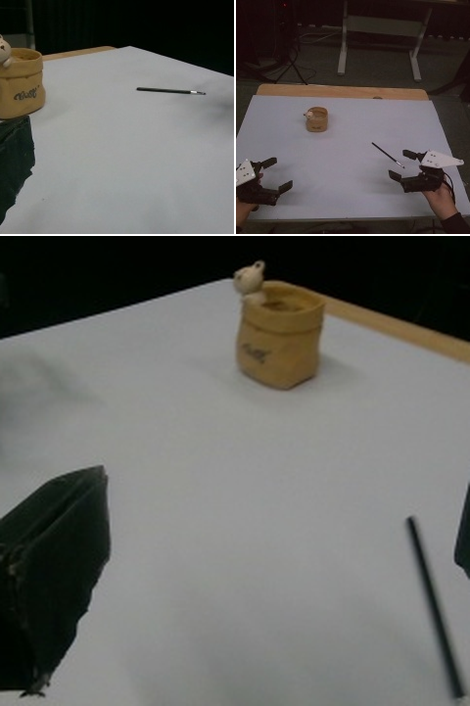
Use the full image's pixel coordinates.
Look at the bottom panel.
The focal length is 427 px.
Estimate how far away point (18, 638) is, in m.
0.07
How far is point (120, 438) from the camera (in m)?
0.36
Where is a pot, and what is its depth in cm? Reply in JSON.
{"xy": [277, 336], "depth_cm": 37.5}
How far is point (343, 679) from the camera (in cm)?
20.5
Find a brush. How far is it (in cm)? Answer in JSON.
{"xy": [435, 610], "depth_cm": 22.8}
